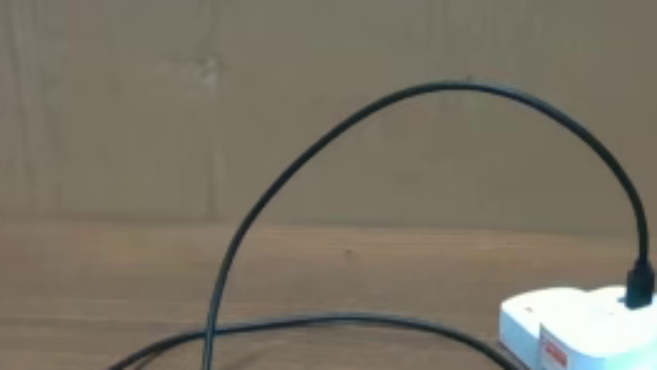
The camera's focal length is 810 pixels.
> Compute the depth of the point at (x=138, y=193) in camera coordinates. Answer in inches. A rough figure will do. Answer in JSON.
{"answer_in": 26}
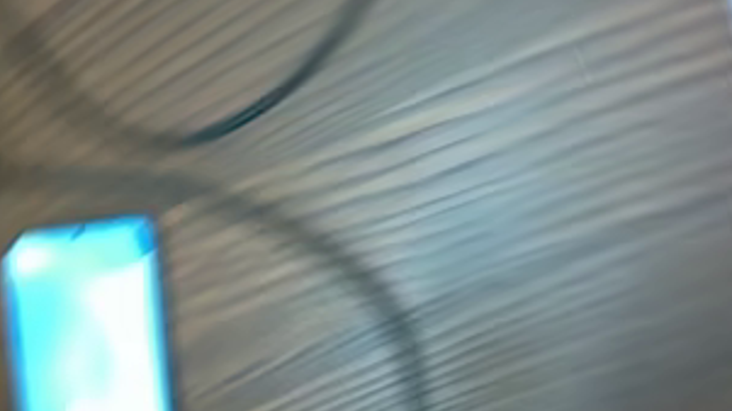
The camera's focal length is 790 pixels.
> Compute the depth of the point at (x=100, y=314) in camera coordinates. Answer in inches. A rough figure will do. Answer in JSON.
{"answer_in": 13}
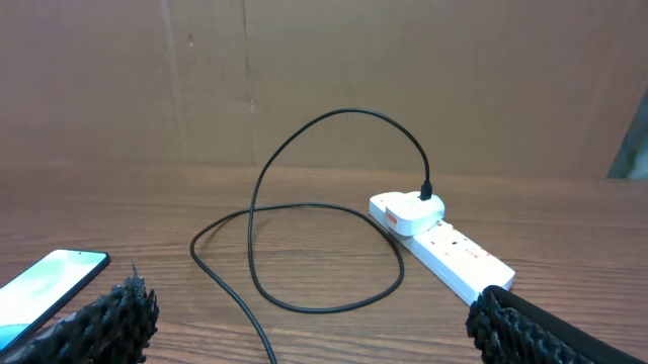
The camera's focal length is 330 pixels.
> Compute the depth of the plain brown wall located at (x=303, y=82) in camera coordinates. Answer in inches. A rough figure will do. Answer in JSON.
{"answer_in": 23}
